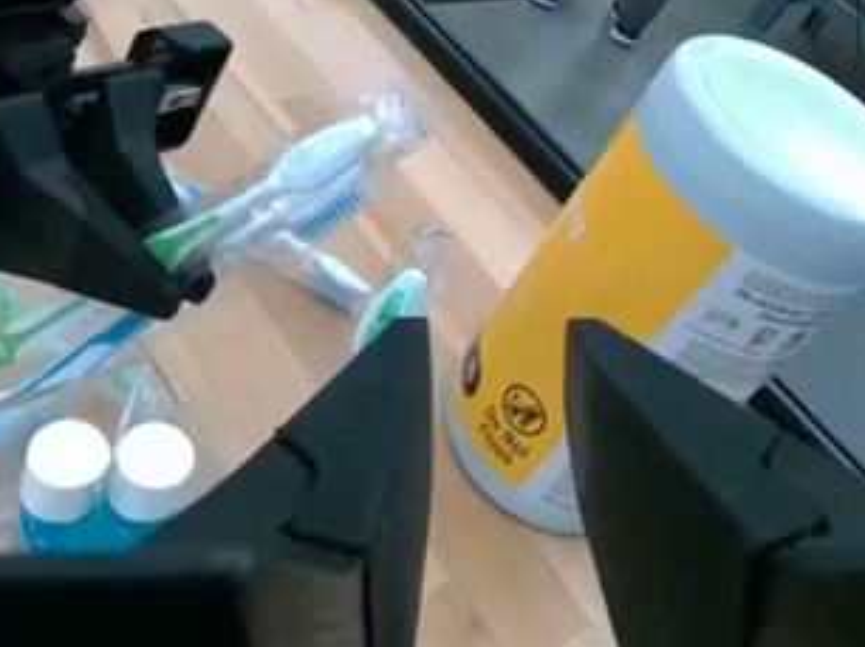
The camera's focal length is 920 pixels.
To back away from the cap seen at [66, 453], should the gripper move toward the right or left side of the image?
right
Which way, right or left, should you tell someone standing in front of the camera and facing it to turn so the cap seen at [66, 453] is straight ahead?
right
